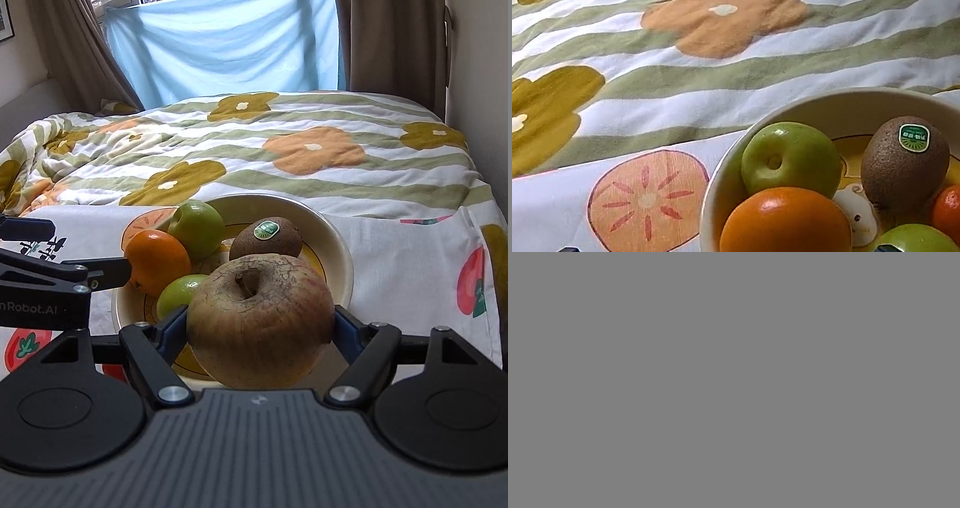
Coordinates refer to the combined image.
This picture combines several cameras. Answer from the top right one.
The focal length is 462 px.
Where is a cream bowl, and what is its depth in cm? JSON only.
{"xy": [859, 98], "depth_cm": 29.0}
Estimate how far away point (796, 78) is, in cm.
65.4
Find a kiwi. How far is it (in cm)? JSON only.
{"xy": [906, 157], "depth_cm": 23.8}
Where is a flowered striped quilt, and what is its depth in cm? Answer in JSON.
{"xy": [673, 39], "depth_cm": 74.3}
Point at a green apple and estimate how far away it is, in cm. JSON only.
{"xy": [787, 157], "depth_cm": 23.2}
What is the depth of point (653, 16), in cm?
80.6
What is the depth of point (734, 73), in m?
0.67
